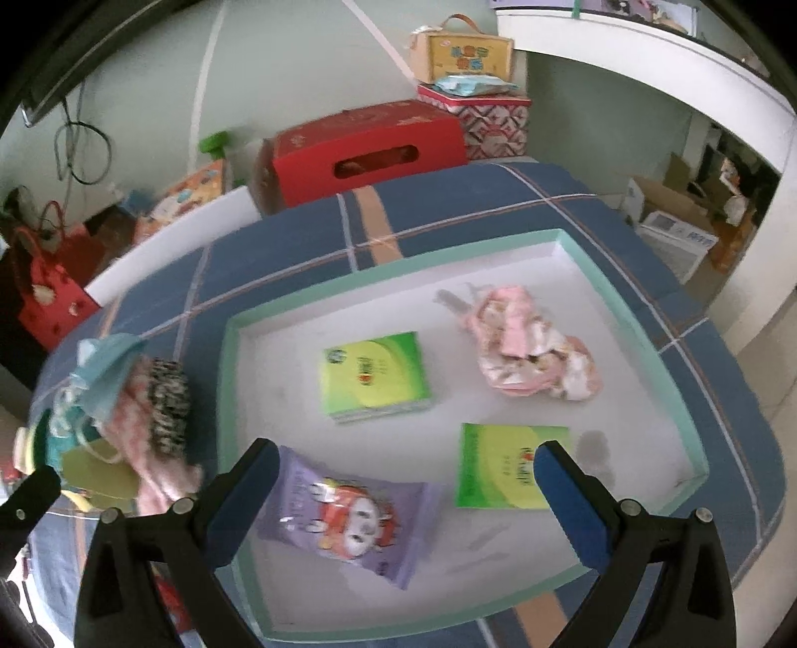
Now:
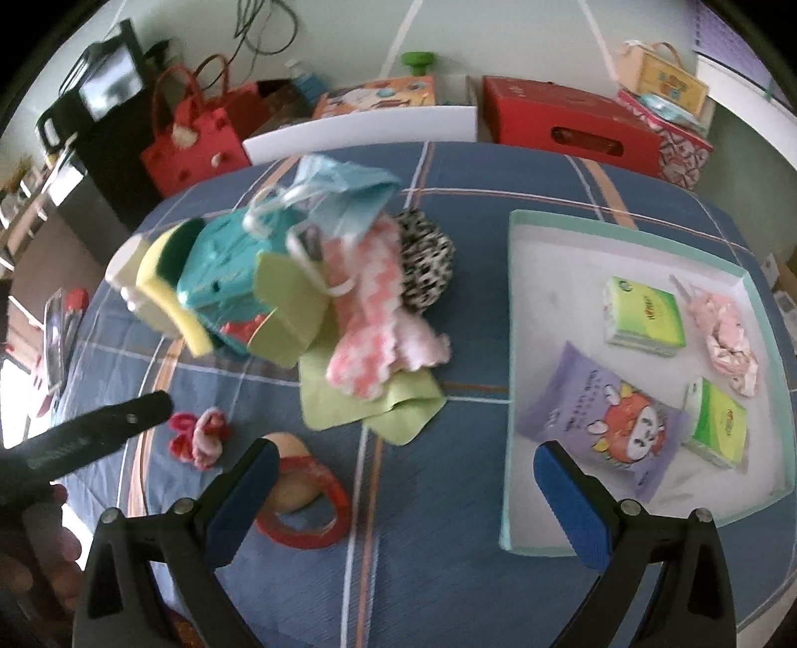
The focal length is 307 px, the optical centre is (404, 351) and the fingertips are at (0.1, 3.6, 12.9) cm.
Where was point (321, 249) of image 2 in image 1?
[101, 427]
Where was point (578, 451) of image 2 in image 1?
[310, 549]
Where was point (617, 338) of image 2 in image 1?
[341, 418]
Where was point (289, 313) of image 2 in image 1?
[95, 485]
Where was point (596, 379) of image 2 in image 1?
[301, 481]
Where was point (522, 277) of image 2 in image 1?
[252, 381]
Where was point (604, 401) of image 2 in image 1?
[314, 501]
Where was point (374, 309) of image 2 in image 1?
[136, 467]
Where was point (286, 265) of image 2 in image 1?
[80, 454]
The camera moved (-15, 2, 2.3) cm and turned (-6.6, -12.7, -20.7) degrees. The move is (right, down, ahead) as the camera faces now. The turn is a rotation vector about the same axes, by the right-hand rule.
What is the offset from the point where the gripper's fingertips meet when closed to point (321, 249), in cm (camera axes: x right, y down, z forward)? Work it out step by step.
Match in image 1: (101, 427)
Lens distortion: too large to triangulate
Estimated depth ≈ 16.8 cm
Right of the camera ≈ -4.9 cm
Down from the camera ≈ -6.0 cm
From the fingertips = (right, down, depth) - fingertips = (-4.9, -6.0, 16.8) - (0.1, 3.6, 12.9) = (-5.0, -9.6, 3.9) cm
Between the fingers? no
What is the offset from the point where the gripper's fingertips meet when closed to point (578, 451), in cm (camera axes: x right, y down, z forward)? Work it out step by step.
Match in image 1: (310, 549)
Lens distortion: too large to triangulate
Estimated depth ≈ 14.3 cm
Right of the camera ≈ 9.6 cm
Down from the camera ≈ 5.5 cm
From the fingertips = (right, down, depth) - fingertips = (9.6, 5.5, 14.3) - (0.1, 3.6, 12.9) = (9.5, 1.9, 1.4) cm
Between the fingers? no
